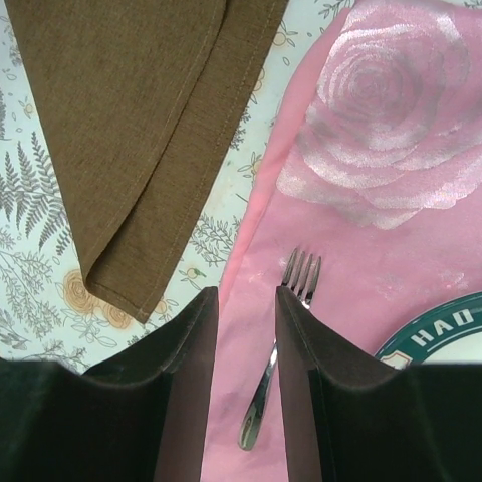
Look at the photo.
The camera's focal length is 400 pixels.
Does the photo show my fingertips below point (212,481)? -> no
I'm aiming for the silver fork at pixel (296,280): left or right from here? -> right
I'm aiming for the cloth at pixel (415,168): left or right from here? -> right
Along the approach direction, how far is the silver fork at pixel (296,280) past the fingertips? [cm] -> 6.6
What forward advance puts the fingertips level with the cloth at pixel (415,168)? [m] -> 0.096
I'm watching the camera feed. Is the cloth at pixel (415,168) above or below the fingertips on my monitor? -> above
